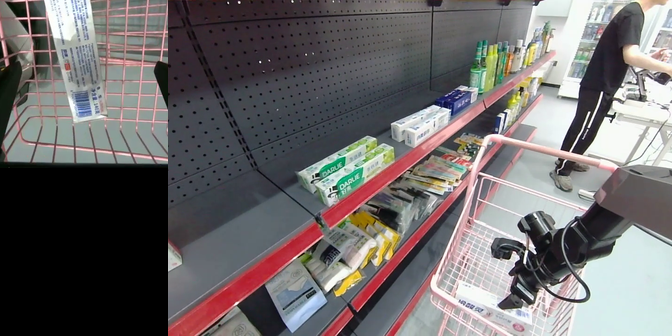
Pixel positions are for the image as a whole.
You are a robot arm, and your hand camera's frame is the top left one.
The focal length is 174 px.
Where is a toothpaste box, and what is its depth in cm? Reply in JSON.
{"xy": [77, 47], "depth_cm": 16.5}
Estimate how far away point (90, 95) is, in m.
0.183
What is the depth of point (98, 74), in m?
0.177
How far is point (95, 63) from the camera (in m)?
0.173
